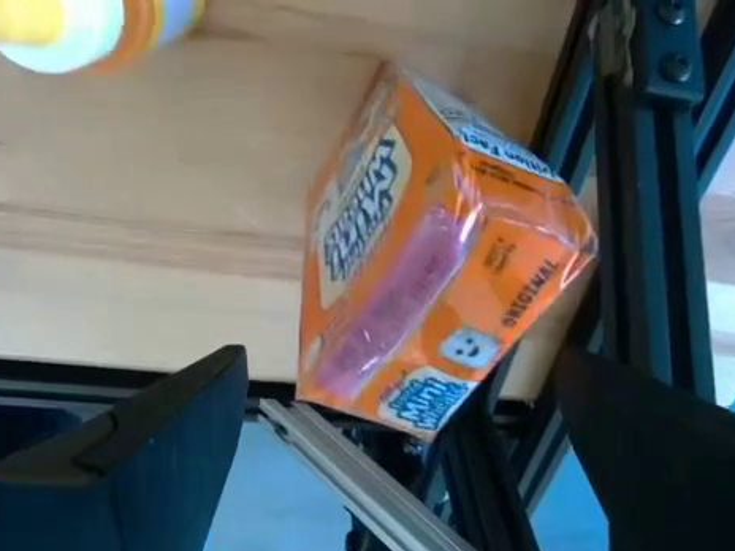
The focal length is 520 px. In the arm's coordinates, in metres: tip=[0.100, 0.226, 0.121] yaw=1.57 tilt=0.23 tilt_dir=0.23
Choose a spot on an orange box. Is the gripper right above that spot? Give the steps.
Orange box: at (441, 301)
Spot straight below the gripper: (401, 328)
Error right in the image ≈ 0.008 m
Error up in the image ≈ 0.009 m
Image right, in the arm's axes = (cos(yaw), sin(yaw)) = (cos(1.57), sin(1.57)) = (0.001, 1.000)
Image up, in the arm's axes = (-sin(yaw), cos(yaw)) = (-1.000, 0.001)
Move = error right × image right + error up × image up = 0.008 × (0.001, 1.000) + 0.009 × (-1.000, 0.001) = (-0.009, 0.008) m
Goal = tip + move = (0.100, 0.226) + (-0.009, 0.008) = (0.091, 0.234) m
Distance to move = √((-0.009)² + 0.008²) = 0.012 m
Lined up (within 0.02 m)? 0.012 < 0.02, so yes
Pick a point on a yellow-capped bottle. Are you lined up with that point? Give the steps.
Yellow-capped bottle: at (62, 32)
Spot straight below the gripper: (401, 328)
Error right in the image ≈ -0.070 m
Error up in the image ≈ 0.060 m
Image right, in the arm's axes = (cos(yaw), sin(yaw)) = (cos(1.57), sin(1.57)) = (0.001, 1.000)
Image up, in the arm's axes = (-sin(yaw), cos(yaw)) = (-1.000, 0.001)
Move = error right × image right + error up × image up = -0.070 × (0.001, 1.000) + 0.060 × (-1.000, 0.001) = (-0.060, -0.070) m
Goal = tip + move = (0.100, 0.226) + (-0.060, -0.070) = (0.040, 0.156) m
Distance to move = √((-0.060)² + (-0.070)²) = 0.092 m
Lined up (within 0.02 m)? 0.092 ≥ 0.02, so no
